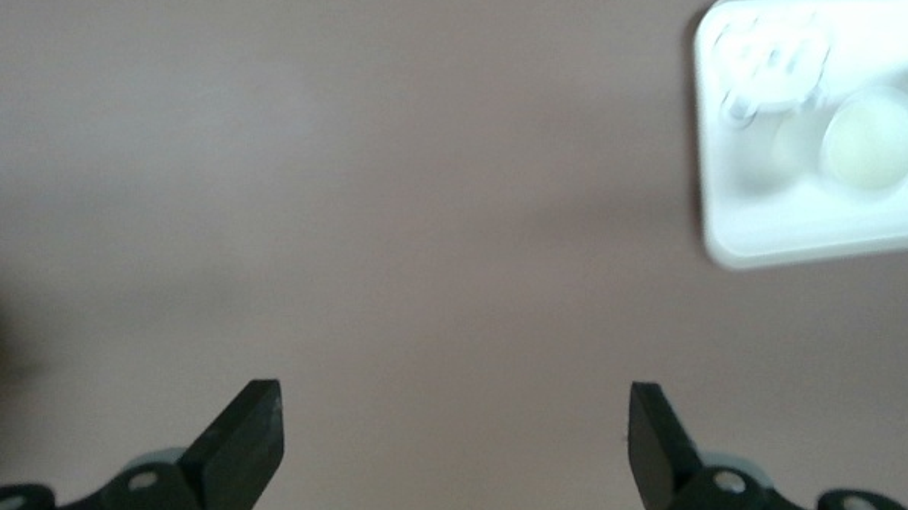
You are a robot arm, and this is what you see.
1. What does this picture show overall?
A wrist-camera view shows two dark gripper fingers over a plain greyish surface, with a pale container holding clear and whitish items at the upper right.
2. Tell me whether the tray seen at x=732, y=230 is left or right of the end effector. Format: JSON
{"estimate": "right"}
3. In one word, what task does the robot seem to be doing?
Grasping
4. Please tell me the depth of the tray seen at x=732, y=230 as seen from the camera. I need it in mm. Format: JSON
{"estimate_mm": 503}
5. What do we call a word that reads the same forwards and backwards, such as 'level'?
It is called a palindrome.
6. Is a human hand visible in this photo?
No, there isn't one.
